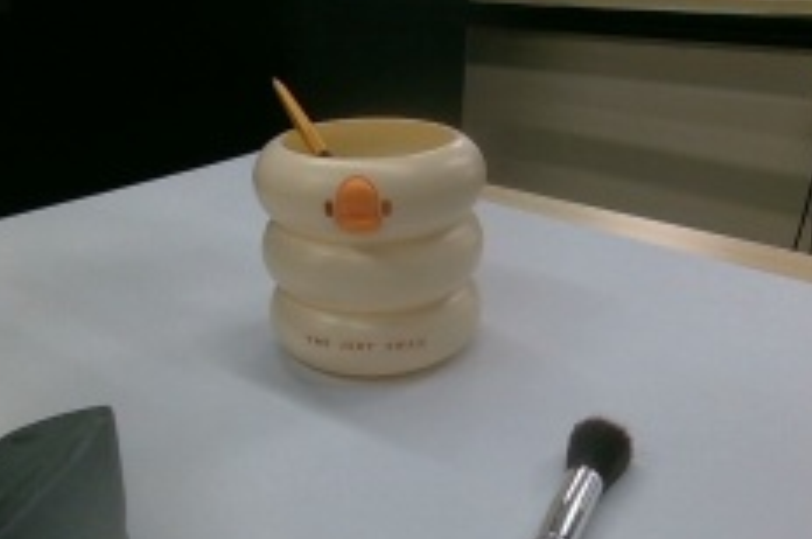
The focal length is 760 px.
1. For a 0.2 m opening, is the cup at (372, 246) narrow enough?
yes
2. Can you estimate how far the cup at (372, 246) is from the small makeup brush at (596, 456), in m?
0.123
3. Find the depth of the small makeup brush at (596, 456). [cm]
27.4
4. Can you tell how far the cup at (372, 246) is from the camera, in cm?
31.3
